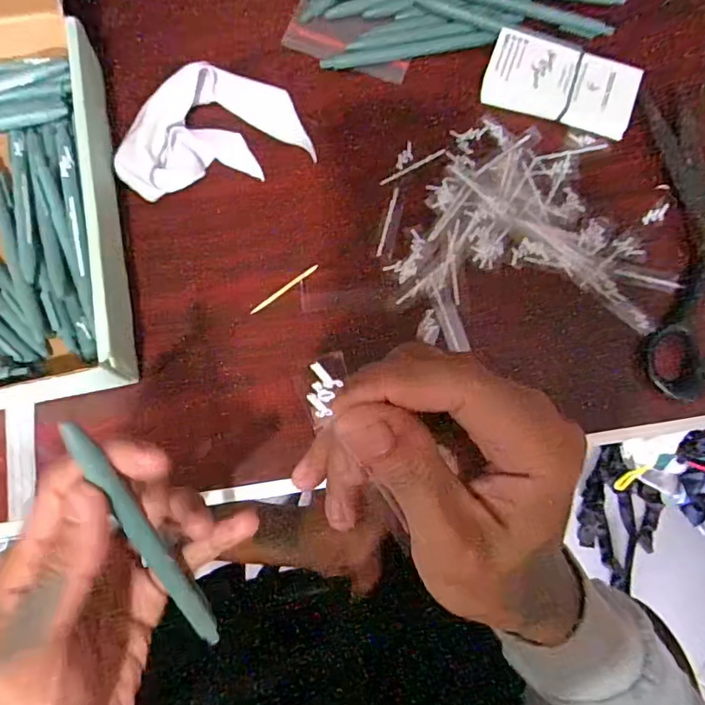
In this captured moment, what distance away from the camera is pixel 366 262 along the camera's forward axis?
1.295 feet

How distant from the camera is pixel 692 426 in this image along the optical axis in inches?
35.91

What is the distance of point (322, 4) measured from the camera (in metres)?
0.44

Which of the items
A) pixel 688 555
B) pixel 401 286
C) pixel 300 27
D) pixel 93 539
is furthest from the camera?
pixel 688 555

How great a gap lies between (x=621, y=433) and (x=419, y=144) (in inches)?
30.95

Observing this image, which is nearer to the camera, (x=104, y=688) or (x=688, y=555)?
(x=104, y=688)

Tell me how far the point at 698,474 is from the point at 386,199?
0.84m

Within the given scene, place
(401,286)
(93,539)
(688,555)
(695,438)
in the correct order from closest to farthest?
1. (93,539)
2. (401,286)
3. (695,438)
4. (688,555)

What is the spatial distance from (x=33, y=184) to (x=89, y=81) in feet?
0.28

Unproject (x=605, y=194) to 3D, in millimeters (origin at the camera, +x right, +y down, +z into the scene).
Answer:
(187, -117, 410)

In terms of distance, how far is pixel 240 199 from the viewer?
0.40 m

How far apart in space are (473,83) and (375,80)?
0.08m

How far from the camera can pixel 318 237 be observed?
15.61 inches

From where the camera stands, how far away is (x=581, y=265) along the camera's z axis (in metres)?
0.39

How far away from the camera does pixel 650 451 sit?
38.28 inches

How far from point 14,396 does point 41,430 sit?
0.03 meters

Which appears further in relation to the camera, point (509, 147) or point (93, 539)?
point (509, 147)

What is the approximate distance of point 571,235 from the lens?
0.40 meters

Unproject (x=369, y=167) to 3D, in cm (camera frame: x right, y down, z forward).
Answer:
(1.3, -13.8, 41.0)

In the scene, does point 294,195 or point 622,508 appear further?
point 622,508

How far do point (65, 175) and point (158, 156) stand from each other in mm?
63

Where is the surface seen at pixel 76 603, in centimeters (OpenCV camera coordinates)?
(-10.0, 9.2, 18.9)

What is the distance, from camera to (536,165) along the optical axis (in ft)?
1.36
